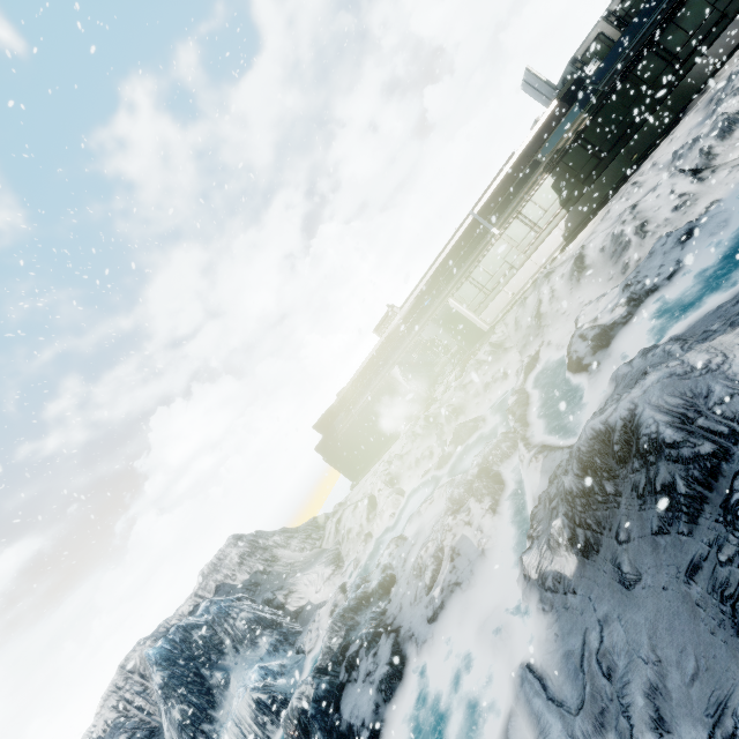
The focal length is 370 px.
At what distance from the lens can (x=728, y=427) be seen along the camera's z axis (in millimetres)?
4035

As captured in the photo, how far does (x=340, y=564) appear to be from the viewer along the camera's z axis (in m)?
18.4

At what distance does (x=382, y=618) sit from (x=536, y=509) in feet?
19.3

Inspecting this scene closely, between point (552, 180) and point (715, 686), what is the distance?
18.0 metres

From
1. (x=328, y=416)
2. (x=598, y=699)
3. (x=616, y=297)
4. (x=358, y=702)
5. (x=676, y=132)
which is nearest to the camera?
(x=598, y=699)

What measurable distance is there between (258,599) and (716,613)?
2127cm

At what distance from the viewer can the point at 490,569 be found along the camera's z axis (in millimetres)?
8227

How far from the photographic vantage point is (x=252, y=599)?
20.0 metres

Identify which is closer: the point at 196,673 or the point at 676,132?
the point at 676,132

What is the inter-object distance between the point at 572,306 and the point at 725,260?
5.10 m

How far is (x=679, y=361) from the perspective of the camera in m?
4.89

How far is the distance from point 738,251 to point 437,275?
14.4 metres

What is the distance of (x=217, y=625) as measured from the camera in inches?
730

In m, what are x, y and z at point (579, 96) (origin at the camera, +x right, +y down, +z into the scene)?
(9.56, -12.46, 16.86)

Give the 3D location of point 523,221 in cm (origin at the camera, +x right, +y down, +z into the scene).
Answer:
(727, -700, 1744)

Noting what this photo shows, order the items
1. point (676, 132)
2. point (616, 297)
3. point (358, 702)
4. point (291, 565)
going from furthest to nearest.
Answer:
1. point (291, 565)
2. point (676, 132)
3. point (616, 297)
4. point (358, 702)

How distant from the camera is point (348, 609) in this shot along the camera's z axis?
1161 centimetres

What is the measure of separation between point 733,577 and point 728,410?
1.72 m

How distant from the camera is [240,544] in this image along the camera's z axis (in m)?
23.7

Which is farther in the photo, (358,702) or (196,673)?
(196,673)

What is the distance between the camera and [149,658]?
17672mm

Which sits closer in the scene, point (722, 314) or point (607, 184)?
point (722, 314)

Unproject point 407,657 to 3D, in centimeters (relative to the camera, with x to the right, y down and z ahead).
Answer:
(87, 669, 858)
